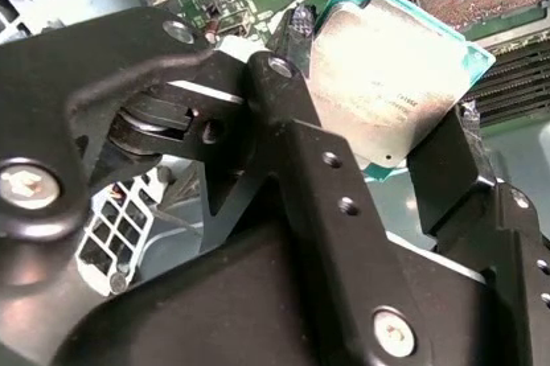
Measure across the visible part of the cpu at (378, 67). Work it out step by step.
Actual span ≈ 4.5 cm
Opposite edges: (321, 15), (437, 121)
Apparent span = √((437 − 321)² + (121 − 15)²) = 157 px
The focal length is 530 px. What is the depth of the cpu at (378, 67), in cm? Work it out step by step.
Depth = focal length × actual span / apparent span = 530 × 4.5 / 157 = 15.2 cm
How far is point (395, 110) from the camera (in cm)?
15.1
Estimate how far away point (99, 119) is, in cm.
8.6
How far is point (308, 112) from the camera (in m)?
0.112
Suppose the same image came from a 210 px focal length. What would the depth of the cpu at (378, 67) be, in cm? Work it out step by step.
Depth = focal length × actual span / apparent span = 210 × 4.5 / 157 = 6.0 cm
